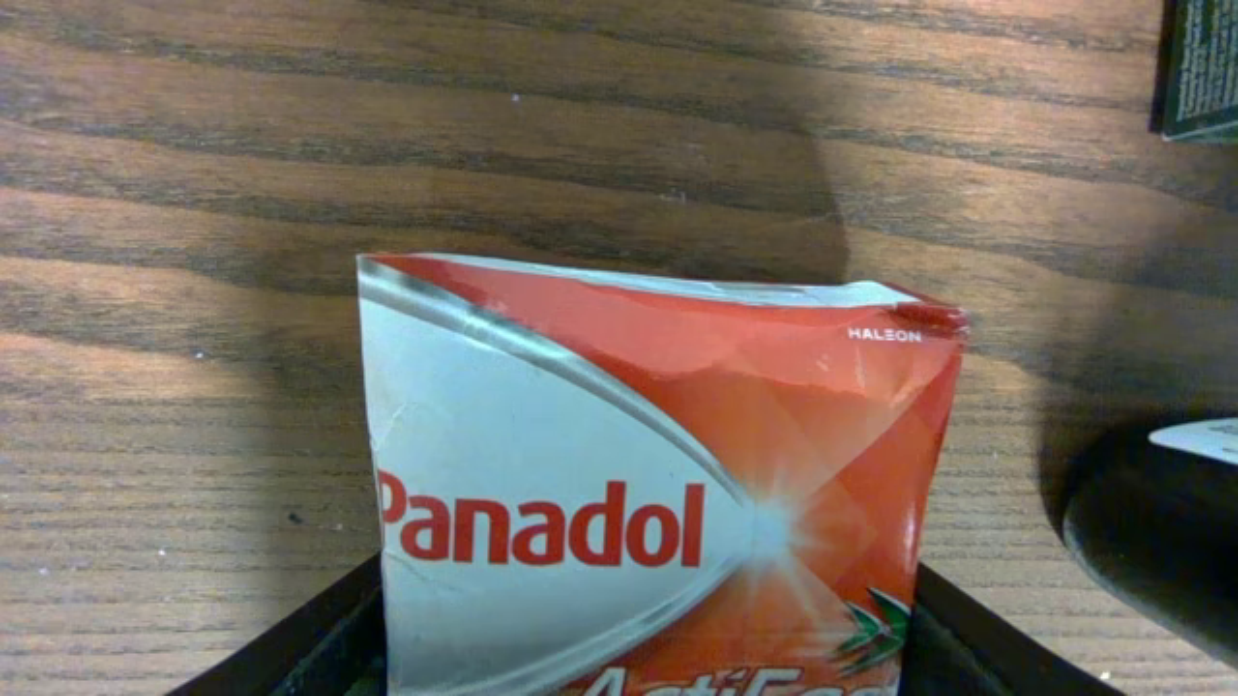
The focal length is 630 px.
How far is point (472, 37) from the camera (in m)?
0.096
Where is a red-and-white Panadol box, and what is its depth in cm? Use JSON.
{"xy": [654, 437], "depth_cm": 6.6}
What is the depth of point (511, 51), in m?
0.097
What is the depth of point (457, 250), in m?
0.099
